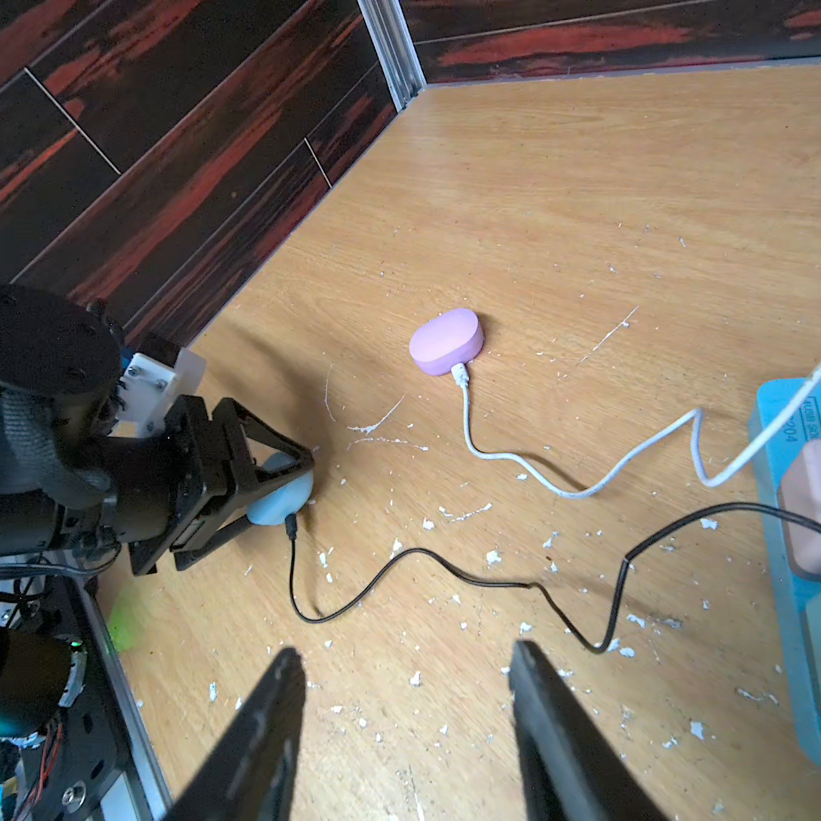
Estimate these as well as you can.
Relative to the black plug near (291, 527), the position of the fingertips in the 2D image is lower.
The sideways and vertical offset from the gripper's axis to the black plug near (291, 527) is 8 cm left and 15 cm down.
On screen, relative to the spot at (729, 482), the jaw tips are lower.
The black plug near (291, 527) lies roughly 27 cm from the fingertips.
